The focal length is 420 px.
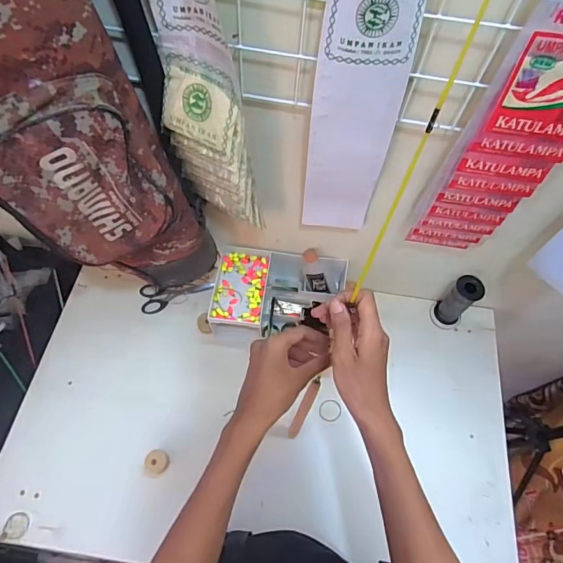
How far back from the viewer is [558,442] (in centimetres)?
107.6

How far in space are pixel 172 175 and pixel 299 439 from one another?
0.464 metres

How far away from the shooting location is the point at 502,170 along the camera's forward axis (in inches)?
18.32

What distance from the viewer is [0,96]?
14.35 inches

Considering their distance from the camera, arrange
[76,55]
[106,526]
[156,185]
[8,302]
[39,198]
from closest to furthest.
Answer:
[76,55] < [39,198] < [156,185] < [106,526] < [8,302]

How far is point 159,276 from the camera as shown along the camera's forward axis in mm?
675

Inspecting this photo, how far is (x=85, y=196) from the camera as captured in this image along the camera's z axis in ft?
1.505

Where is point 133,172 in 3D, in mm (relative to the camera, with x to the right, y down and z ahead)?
(-166, -123, 474)

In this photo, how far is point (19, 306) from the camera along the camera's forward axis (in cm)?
77.5

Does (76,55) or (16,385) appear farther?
(16,385)

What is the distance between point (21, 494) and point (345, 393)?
1.828 ft

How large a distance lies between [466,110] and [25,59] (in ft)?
1.365

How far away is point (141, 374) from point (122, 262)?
244 mm

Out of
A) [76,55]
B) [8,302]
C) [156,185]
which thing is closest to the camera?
[76,55]

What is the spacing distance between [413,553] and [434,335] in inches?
17.89

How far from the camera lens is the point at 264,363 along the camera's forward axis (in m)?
0.471

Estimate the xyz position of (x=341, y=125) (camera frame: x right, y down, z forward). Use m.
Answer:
(0.066, -0.173, 0.459)

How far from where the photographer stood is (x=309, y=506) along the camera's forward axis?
26.49 inches

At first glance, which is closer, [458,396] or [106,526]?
[106,526]

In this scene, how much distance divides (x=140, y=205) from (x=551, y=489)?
1212 millimetres

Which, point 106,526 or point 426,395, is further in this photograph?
point 426,395

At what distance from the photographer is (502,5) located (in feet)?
1.155

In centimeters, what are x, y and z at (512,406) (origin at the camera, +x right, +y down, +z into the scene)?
(70.1, 37.7, 128.5)
